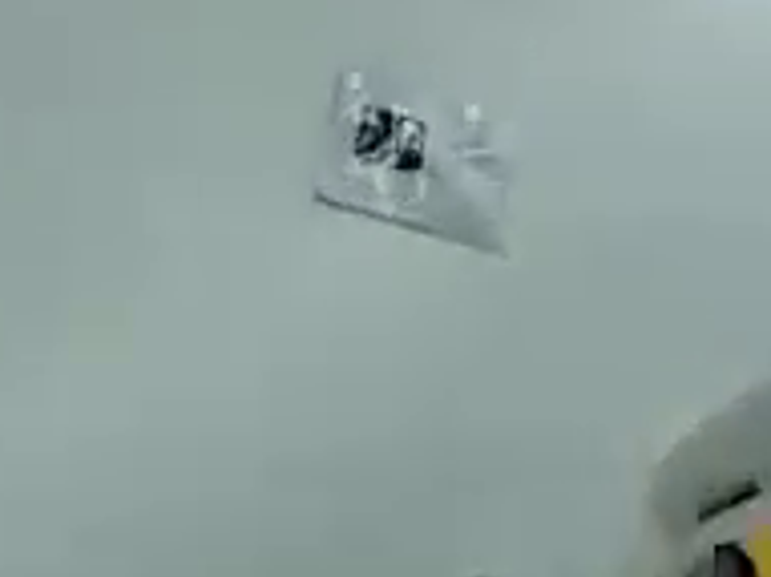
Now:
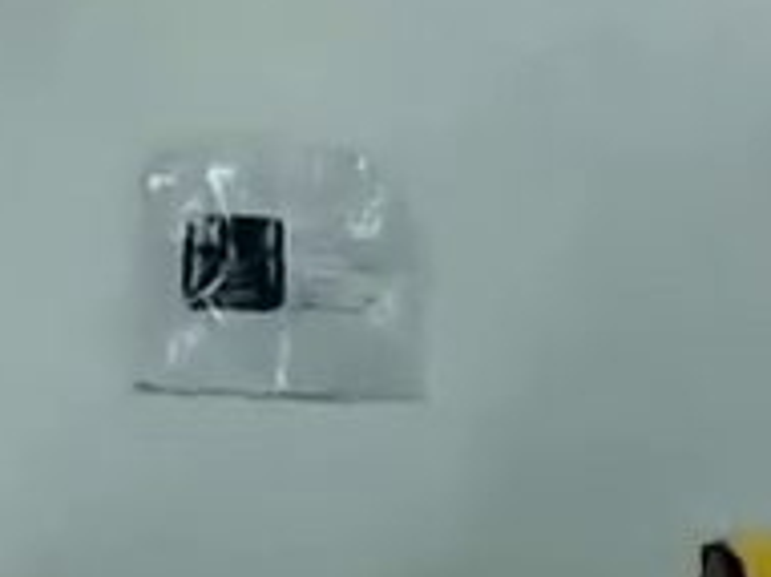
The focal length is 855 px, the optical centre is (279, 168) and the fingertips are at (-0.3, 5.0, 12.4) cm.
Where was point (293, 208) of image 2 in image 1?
[434, 118]
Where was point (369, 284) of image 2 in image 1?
[477, 176]
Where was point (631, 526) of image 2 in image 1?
[645, 390]
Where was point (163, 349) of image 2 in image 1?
[337, 172]
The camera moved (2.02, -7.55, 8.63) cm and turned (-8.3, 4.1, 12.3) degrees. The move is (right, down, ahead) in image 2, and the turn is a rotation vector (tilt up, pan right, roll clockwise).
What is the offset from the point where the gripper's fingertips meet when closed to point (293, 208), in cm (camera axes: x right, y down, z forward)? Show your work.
In image 1: (434, 118)
Lens distortion: small
Without the rotation = (434, 118) rotated by (8.3, -4.1, -12.3) degrees = (347, -32)
Shift in y = -32 - 208 = -240 px
Pixels from centre = -32 - 168 = -200 px
Depth = (focal length · move down - pixels from centre · move ahead) / shift = (855 · (-7.55) - (-200) · 8.63) / (-240) = (-6455.25 - (-1726)) / (-240) = -4729.25 / (-240) = 19.7 cm
Right of the camera = (x - centre x) · depth / focal length = (293 - 279) · 19.7 / 855 = 0.3 cm
Down from the camera = (y - centre y) · depth / focal length = (208 - 168) · 19.7 / 855 = 0.9 cm
Offset = (right, down, depth) - fingertips = (0.3, 0.9, 19.7) - (-0.3, 5.0, 12.4) = (0.6, -4.1, 7.3) cm
Between the fingers? no
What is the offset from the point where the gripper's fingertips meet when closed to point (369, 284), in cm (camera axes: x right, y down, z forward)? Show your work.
In image 1: (477, 176)
Lens distortion: small
Without the rotation = (477, 176) rotated by (8.3, -4.1, -12.3) degrees = (400, 17)
Shift in y = 17 - 284 = -267 px
Pixels from centre = 17 - 168 = -151 px
Depth = (focal length · move down - pixels from centre · move ahead) / shift = (855 · (-7.55) - (-151) · 8.63) / (-267) = (-6455.25 - (-1303.13)) / (-267) = -5152.12 / (-267) = 19.3 cm
Right of the camera = (x - centre x) · depth / focal length = (369 - 279) · 19.3 / 855 = 2.0 cm
Down from the camera = (y - centre y) · depth / focal length = (284 - 168) · 19.3 / 855 = 2.6 cm
Offset = (right, down, depth) - fingertips = (2.0, 2.6, 19.3) - (-0.3, 5.0, 12.4) = (2.3, -2.4, 6.9) cm
Between the fingers? no
